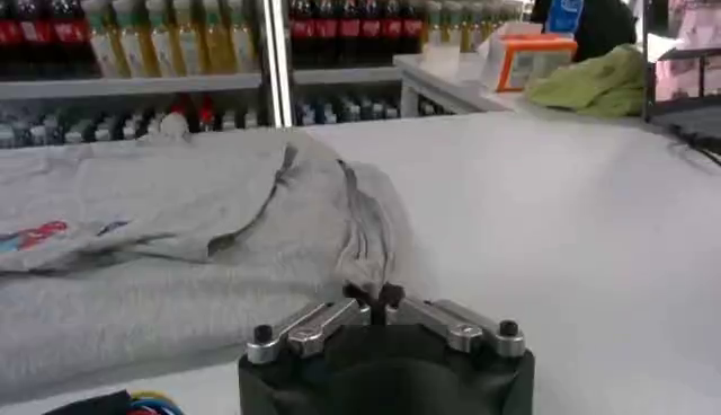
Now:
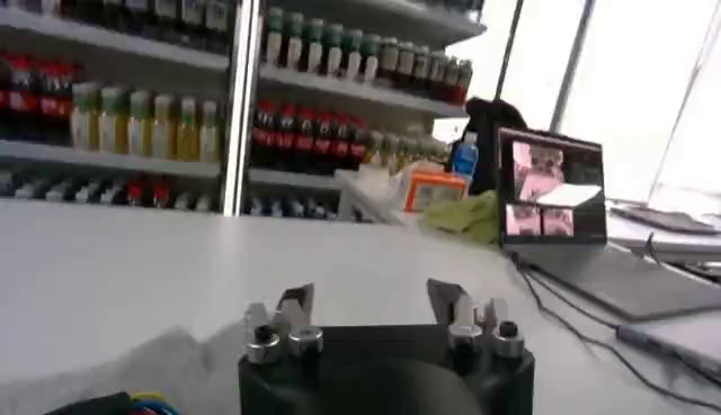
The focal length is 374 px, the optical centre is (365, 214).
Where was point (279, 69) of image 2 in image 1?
out of view
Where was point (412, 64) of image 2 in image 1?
out of view
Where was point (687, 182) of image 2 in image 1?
out of view
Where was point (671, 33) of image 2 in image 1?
out of view
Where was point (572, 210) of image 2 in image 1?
out of view
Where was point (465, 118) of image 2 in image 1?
out of view
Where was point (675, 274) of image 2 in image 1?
out of view
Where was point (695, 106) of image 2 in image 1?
out of view
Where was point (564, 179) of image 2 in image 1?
out of view
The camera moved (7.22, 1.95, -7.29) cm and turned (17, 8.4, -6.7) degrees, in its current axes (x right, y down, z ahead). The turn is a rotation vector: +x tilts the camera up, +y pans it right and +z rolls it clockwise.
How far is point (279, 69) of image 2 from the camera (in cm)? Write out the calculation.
In image 1: out of view, so can't triangulate
Depth by eye ≈ 127.6 cm
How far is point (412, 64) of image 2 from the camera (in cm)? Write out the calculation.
In image 1: out of view, so can't triangulate
Depth by eye ≈ 146.9 cm
